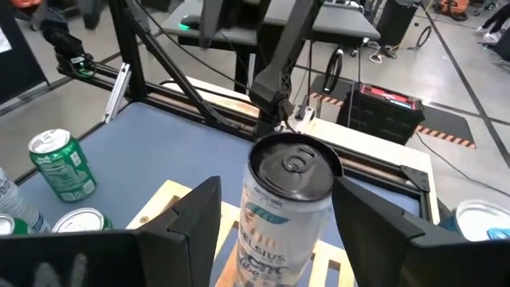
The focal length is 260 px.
[request] If you swept your eyes down from the top edge of the picture, which of the green Sprite can near 57,155 or the matching can near 479,219 would you come to first?
[reply] the green Sprite can
[request] Which should a helper touch first if told to work through the objects from left to right in this photo, the green Sprite can near 57,155 or the black-topped can near 295,166?
[reply] the green Sprite can
[request] If I'm looking into the lens and want the black-topped can near 295,166 moved next to the tall white can near 14,206, do I move it to my right or left?
[reply] right
[request] Which side of the green Sprite can near 57,155 needs a block so the matching can near 479,219 can't slide sideways into it, left or right, from the camera's view?
[reply] right
[request] If I exchange the positions of the tall white can near 14,206 and the matching can near 479,219, which way does the tall white can near 14,206 travel in this photo, left or right?
[reply] right
